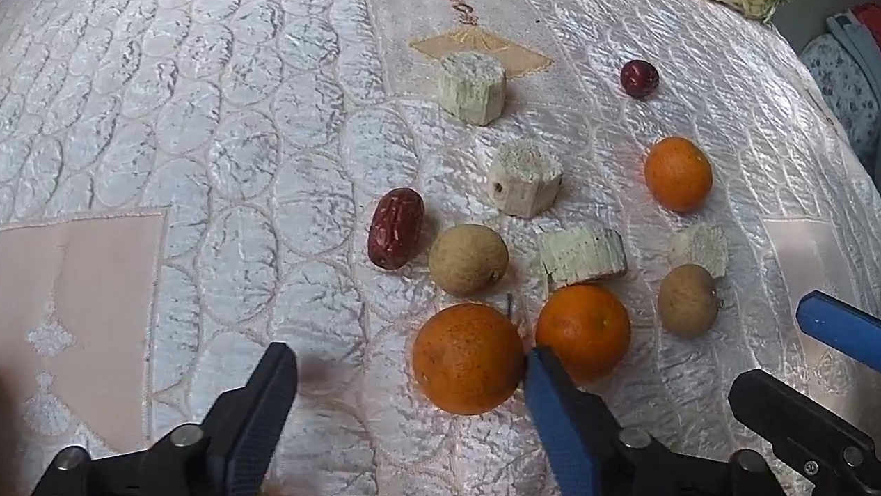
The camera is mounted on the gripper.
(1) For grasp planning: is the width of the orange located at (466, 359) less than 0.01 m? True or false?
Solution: false
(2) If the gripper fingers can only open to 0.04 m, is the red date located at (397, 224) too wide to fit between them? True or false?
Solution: false
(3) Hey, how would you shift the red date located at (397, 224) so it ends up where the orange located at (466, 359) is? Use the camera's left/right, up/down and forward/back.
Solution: 0.019 m to the right, 0.037 m down and 0.027 m back
